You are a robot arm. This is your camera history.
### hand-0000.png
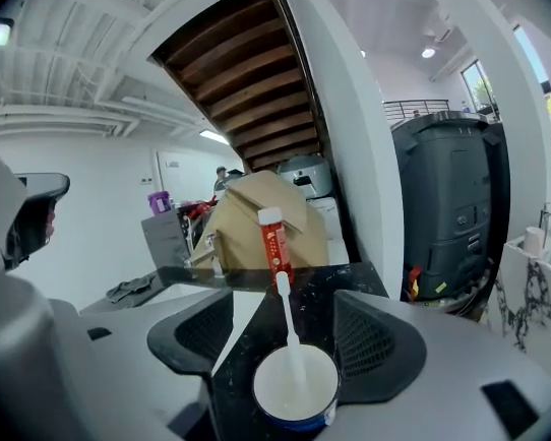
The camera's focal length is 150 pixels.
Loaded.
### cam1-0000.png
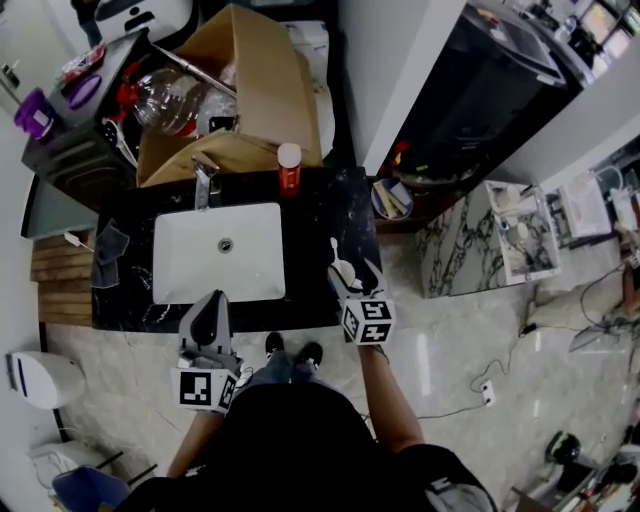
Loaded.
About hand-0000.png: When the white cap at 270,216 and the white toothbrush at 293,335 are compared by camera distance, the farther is the white cap.
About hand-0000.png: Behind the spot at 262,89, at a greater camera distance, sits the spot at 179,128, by 86.2 cm.
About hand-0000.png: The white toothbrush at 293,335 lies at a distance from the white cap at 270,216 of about 26.6 cm.
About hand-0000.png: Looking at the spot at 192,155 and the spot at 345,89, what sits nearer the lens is the spot at 345,89.
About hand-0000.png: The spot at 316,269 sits 42.1 cm from the camera.
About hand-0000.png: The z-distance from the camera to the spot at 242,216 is 45.7 cm.
